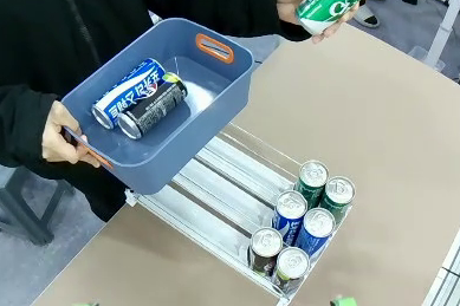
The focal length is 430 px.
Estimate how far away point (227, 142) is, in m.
0.912
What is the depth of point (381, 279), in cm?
75.6
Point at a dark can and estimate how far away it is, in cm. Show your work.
Position in the image: (140, 119)
Edge pixels: (124, 133), (180, 82)
Span in the image = √((180 - 124)² + (133 - 82)²) = 76 px
Actual span ≈ 11.9 cm
Distance = focal length · actual span / span in the image = 430 · 11.9 / 76 = 67.3 cm
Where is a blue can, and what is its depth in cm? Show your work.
Position in the image: (137, 85)
Edge pixels: (98, 120), (159, 66)
Span in the image = √((159 - 98)² + (120 - 66)²) = 81 px
Actual span ≈ 13.3 cm
Distance = focal length · actual span / span in the image = 430 · 13.3 / 81 = 70.6 cm
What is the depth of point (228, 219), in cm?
82.4
